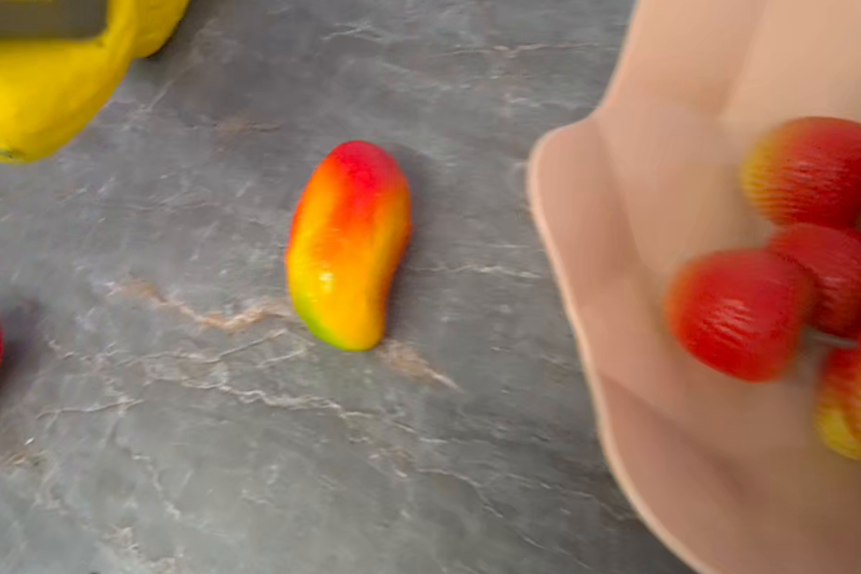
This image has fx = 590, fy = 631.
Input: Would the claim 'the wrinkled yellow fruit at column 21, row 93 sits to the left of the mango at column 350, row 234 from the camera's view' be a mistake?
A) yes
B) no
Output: B)
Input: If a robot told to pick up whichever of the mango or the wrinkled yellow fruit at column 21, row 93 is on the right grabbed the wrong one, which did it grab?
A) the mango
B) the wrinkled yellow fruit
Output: B)
